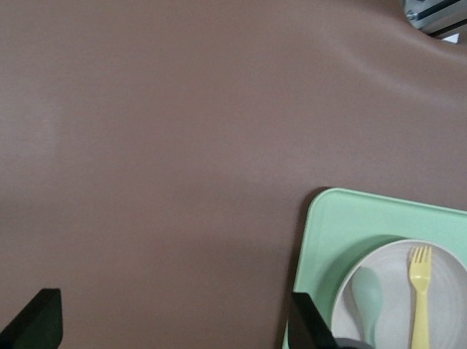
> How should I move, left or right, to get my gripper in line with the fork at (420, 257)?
Right.
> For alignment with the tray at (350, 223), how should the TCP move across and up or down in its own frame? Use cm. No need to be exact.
19 cm right / 3 cm down.
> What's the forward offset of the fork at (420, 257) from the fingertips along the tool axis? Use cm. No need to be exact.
30 cm.
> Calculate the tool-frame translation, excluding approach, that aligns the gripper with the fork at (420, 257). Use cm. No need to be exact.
28 cm right / 7 cm down.
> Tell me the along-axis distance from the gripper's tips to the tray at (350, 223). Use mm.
301 mm.
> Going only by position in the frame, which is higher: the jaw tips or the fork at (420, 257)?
The fork at (420, 257).
